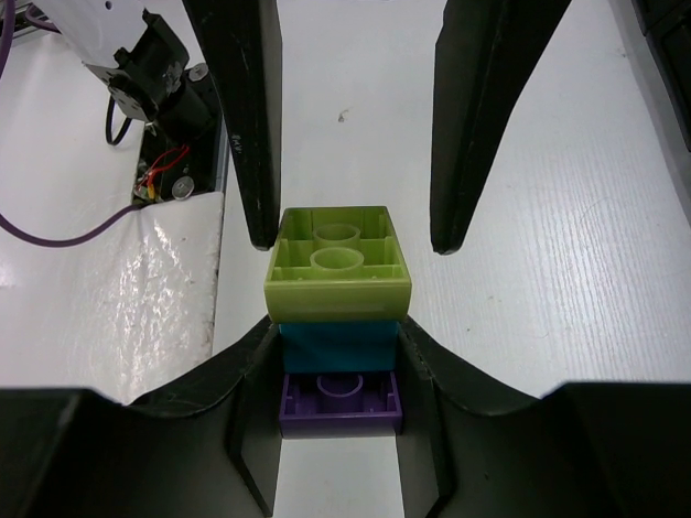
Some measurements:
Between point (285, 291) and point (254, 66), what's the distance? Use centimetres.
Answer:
approx. 4.7 centimetres
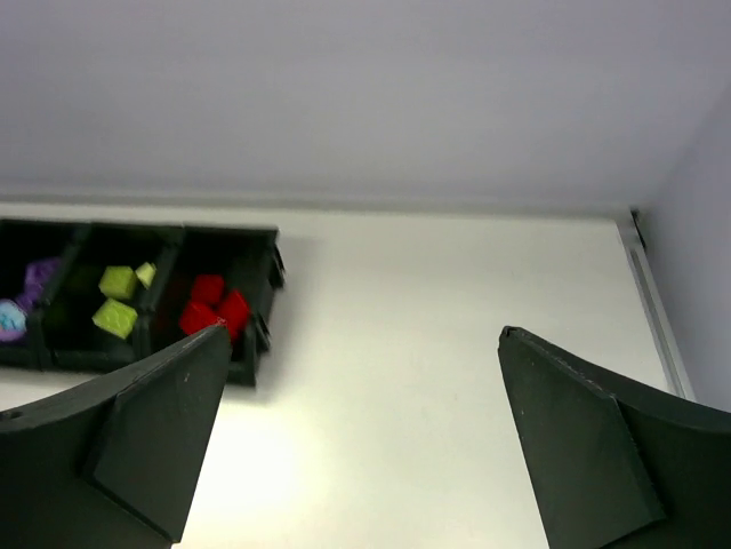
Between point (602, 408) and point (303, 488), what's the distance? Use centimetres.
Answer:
approx. 41.2 centimetres
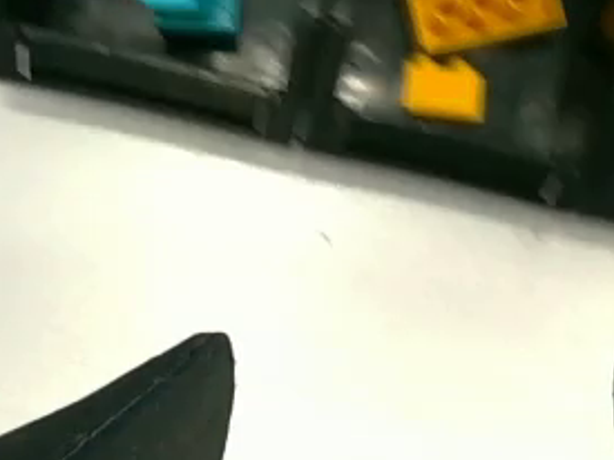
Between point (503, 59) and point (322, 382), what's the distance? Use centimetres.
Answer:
approx. 16.3 centimetres
